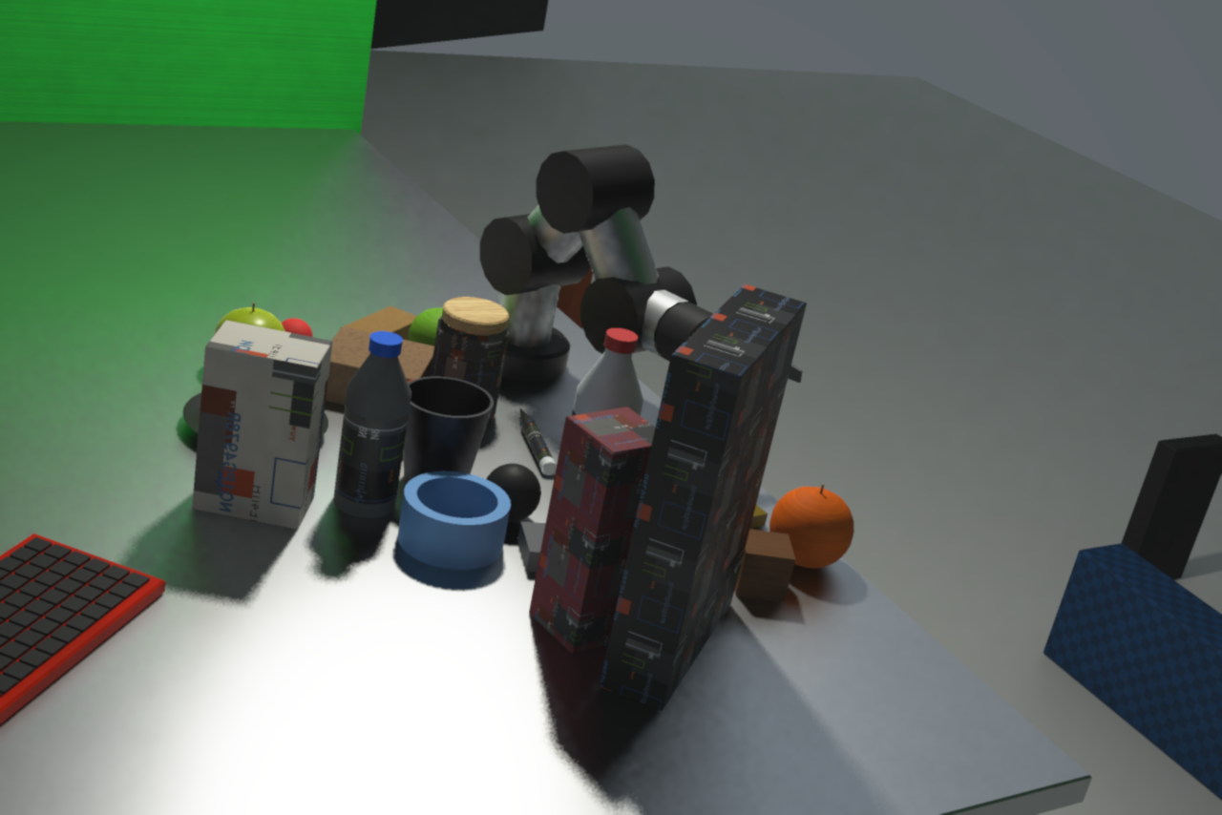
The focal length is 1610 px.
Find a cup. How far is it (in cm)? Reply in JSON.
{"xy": [444, 433], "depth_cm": 154.3}
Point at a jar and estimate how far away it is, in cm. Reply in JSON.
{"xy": [472, 344], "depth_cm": 169.1}
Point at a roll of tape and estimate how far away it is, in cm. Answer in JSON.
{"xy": [453, 533], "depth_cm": 145.4}
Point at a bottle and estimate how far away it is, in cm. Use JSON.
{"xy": [373, 431], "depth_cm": 148.6}
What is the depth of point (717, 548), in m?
1.336
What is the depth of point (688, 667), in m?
1.388
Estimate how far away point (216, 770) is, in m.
1.165
